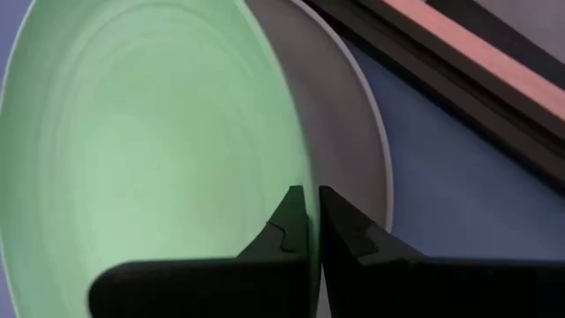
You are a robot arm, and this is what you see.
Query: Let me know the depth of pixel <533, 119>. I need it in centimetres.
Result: 12.1 cm
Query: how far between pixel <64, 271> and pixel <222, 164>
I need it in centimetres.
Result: 14.4 cm
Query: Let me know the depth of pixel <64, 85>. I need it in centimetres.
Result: 18.7 cm
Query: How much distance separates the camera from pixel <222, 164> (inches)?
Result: 5.5 in
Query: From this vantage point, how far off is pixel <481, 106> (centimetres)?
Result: 12.9 cm
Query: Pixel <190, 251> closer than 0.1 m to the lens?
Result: no
